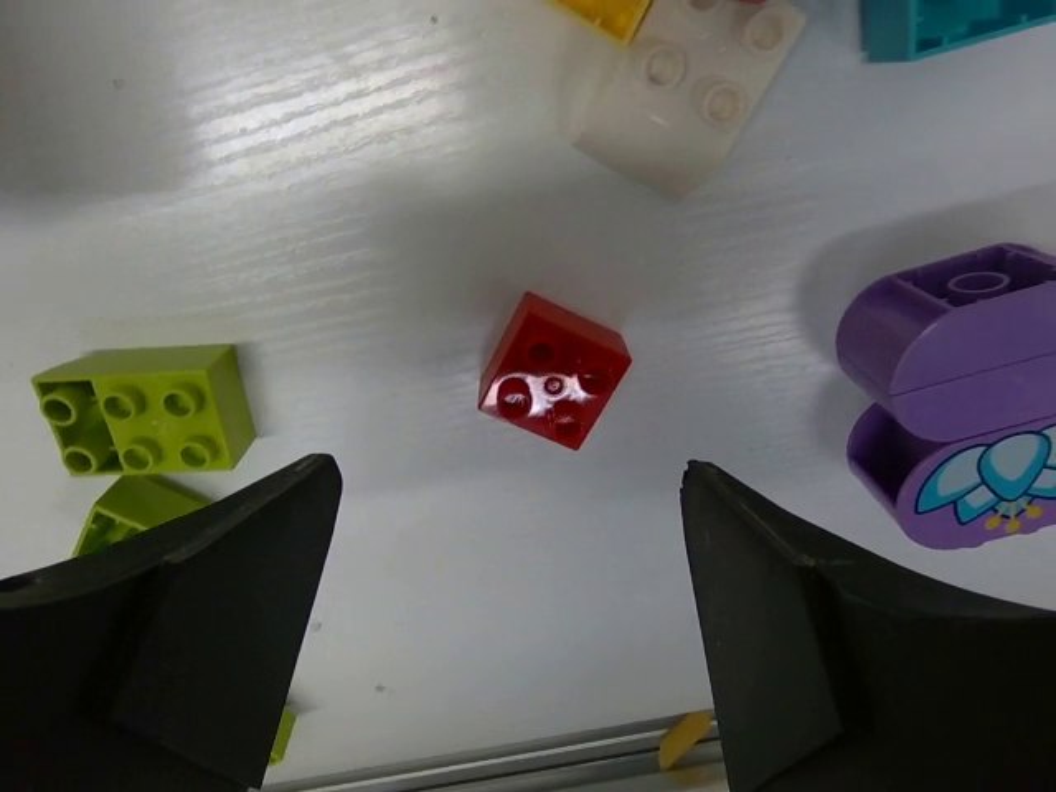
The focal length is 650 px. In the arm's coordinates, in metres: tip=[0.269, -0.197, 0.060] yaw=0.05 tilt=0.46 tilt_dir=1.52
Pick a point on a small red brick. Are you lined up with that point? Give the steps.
Small red brick: at (555, 370)
Spot straight below the gripper: (500, 416)
Gap right in the picture ≈ 0.015 m
Gap up in the picture ≈ 0.013 m
Picture right, in the arm's axes = (cos(yaw), sin(yaw)) = (cos(0.05), sin(0.05)) = (0.999, 0.050)
Picture up, in the arm's axes = (-sin(yaw), cos(yaw)) = (-0.050, 0.999)
Move = gap right × picture right + gap up × picture up = 0.015 × (0.999, 0.050) + 0.013 × (-0.050, 0.999) = (0.014, 0.014) m
Goal = tip + move = (0.269, -0.197) + (0.014, 0.014) = (0.283, -0.183) m
Distance to move = √(0.014² + 0.014²) = 0.01980 m
Lined up (within 0.02 m)? 0.01980 < 0.02, so yes
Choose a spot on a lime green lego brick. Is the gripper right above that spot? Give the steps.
Lime green lego brick: at (167, 408)
Spot straight below the gripper: (500, 416)
Gap right in the picture ≈ -0.090 m
Gap up in the picture ≈ 0.003 m
Picture right, in the arm's axes = (cos(yaw), sin(yaw)) = (cos(0.05), sin(0.05)) = (0.999, 0.050)
Picture up, in the arm's axes = (-sin(yaw), cos(yaw)) = (-0.050, 0.999)
Move = gap right × picture right + gap up × picture up = -0.090 × (0.999, 0.050) + 0.003 × (-0.050, 0.999) = (-0.090, -0.002) m
Goal = tip + move = (0.269, -0.197) + (-0.090, -0.002) = (0.179, -0.199) m
Distance to move = √((-0.090)² + (-0.002)²) = 0.090 m
Lined up (within 0.02 m)? 0.090 ≥ 0.02, so no
